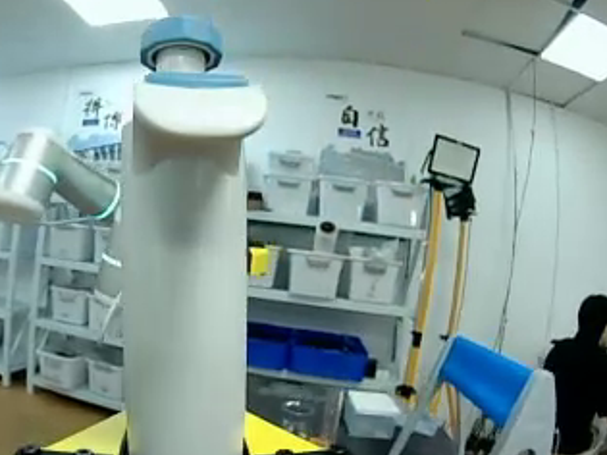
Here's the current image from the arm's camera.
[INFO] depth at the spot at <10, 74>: 2.96 m
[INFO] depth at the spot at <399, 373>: 2.41 m
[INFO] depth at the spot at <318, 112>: 2.82 m
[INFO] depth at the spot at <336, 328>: 2.68 m
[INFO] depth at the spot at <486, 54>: 2.44 m
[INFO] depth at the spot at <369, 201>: 2.36 m
